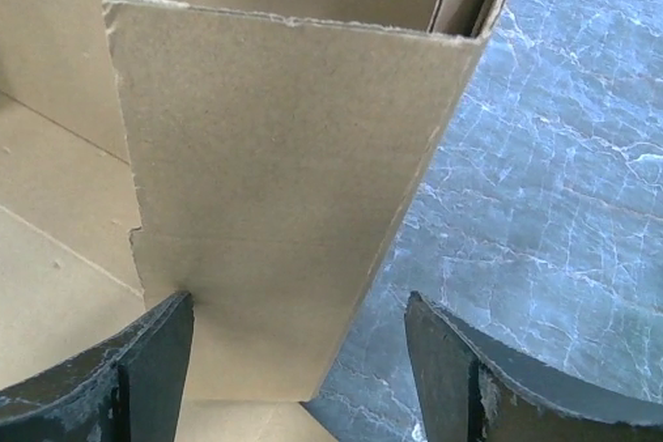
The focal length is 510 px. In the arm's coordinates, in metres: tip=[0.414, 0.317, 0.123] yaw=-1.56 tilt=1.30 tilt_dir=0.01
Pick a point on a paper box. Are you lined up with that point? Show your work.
Paper box: pixel (279, 139)
Spot straight below the gripper: (297, 319)
Offset right in the image ≈ -0.005 m
Offset up in the image ≈ 0.019 m
Image right, in the arm's axes = (cos(yaw), sin(yaw)) = (cos(-1.56), sin(-1.56)) = (0.011, -1.000)
Image up, in the arm's axes = (-sin(yaw), cos(yaw)) = (1.000, 0.011)
Move = offset right × image right + offset up × image up = -0.005 × (0.011, -1.000) + 0.019 × (1.000, 0.011) = (0.019, 0.005) m
Target = tip + move = (0.414, 0.317) + (0.019, 0.005) = (0.433, 0.322) m
Length of the move = √(0.019² + 0.005²) = 0.01965 m
Lined up (within 0.02 m)? 0.01965 < 0.02, so yes
